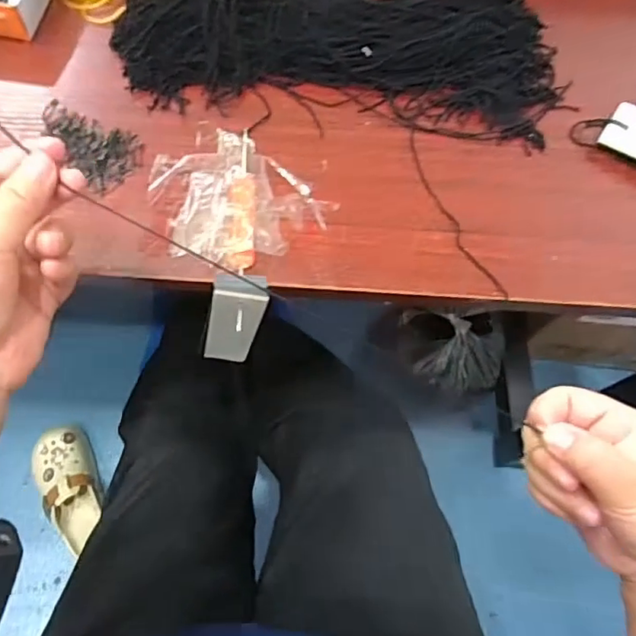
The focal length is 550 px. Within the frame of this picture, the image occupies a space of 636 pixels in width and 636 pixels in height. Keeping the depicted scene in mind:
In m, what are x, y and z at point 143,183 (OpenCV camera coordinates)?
(-0.117, -0.089, 0.356)

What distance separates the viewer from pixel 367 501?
1.580 ft

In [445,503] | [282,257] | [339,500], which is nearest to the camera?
[282,257]

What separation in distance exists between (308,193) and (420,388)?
28.64 inches

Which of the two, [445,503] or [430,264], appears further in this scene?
[445,503]

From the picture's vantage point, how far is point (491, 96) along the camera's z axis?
0.40 meters

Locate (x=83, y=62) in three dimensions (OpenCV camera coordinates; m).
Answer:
(-0.173, -0.186, 0.391)

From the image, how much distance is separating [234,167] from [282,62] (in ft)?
0.30

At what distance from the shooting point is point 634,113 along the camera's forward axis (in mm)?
402

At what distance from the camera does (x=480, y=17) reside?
16.04 inches

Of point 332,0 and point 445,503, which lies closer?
point 332,0

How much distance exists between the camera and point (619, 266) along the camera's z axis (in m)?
0.38

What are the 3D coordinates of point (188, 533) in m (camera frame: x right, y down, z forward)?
(-0.123, 0.203, 0.492)

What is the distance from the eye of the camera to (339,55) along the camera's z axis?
397 millimetres

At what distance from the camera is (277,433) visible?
58.0 cm

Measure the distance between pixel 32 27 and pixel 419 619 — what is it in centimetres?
53.9

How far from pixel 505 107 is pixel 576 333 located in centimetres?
73.7

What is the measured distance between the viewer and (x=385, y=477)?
1.626ft

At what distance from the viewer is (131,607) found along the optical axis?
43.2 cm

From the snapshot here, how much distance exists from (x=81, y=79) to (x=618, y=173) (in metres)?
0.38

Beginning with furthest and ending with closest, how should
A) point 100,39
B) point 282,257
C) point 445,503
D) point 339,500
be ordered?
point 445,503 → point 339,500 → point 100,39 → point 282,257

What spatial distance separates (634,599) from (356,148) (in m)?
0.32
